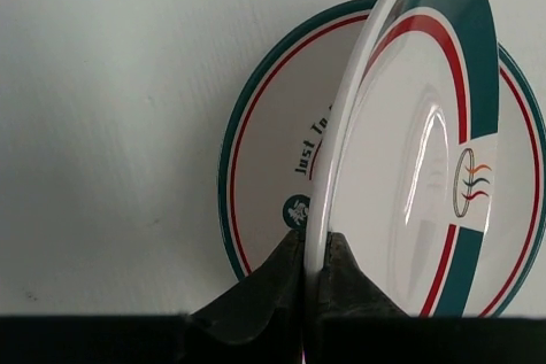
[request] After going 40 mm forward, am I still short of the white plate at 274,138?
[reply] Yes.
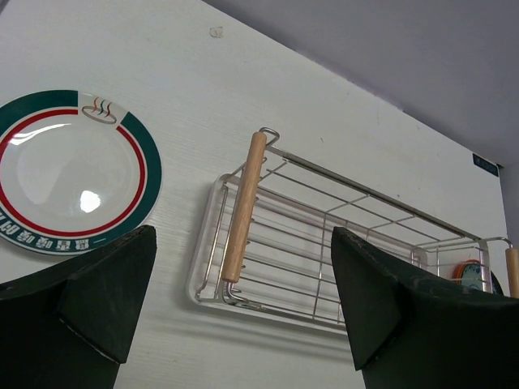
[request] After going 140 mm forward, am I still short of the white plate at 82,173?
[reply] Yes.
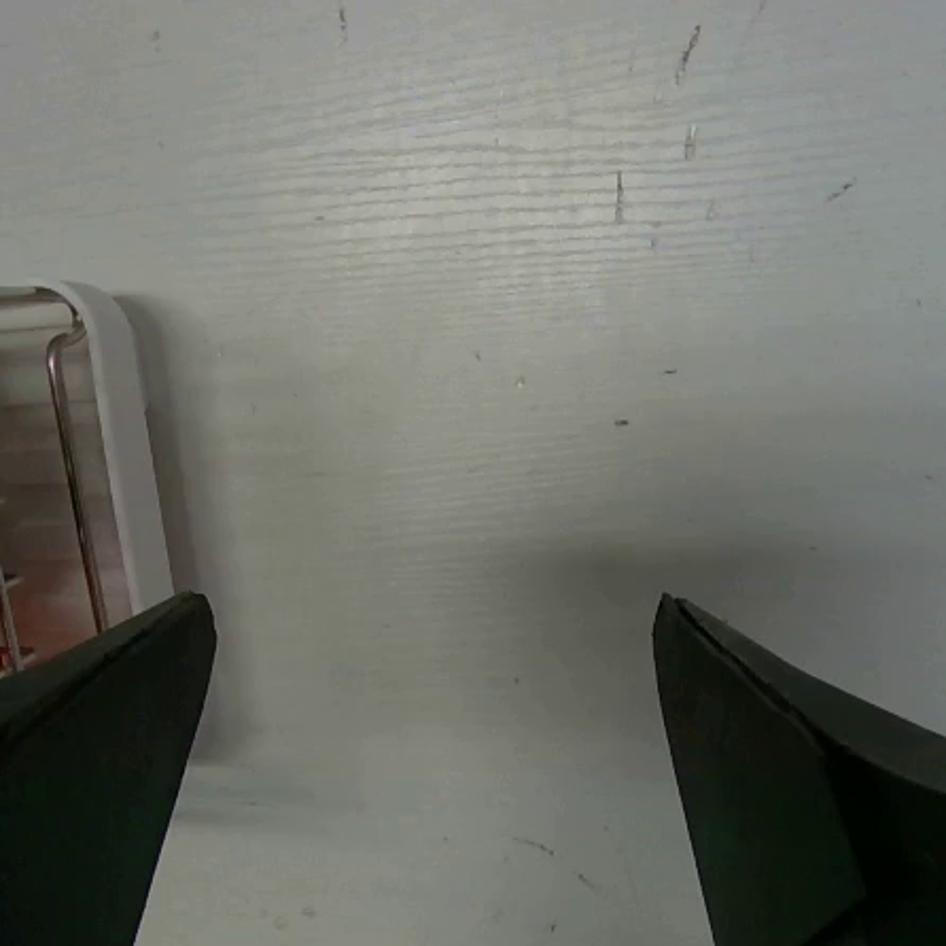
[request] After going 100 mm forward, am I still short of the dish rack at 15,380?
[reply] Yes.
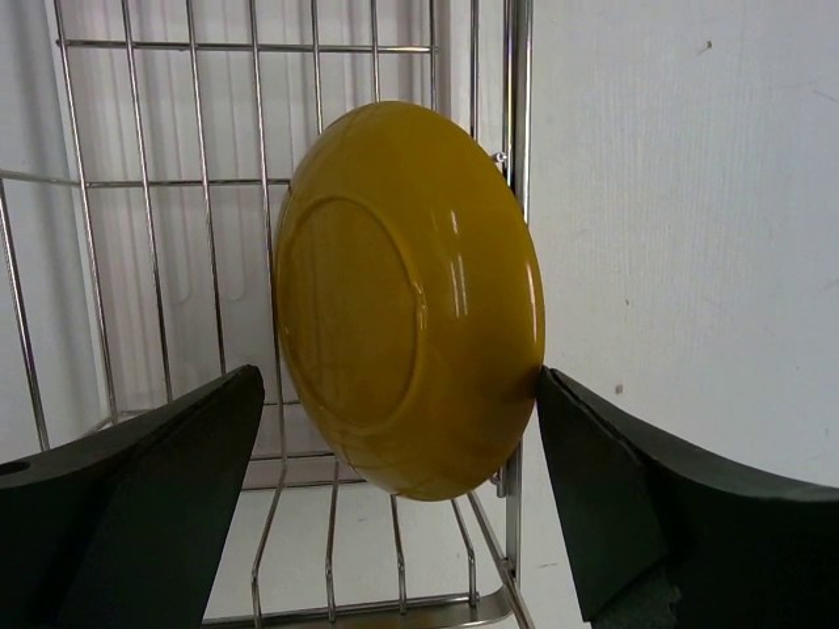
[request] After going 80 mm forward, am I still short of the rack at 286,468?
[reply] No.
